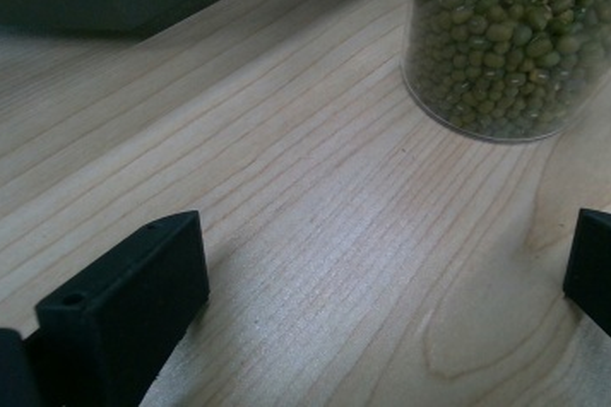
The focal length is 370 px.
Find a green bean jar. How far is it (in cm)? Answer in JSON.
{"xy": [510, 55], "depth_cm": 8.7}
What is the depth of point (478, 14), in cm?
8.4
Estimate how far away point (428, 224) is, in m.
0.10
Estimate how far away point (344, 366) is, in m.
0.08
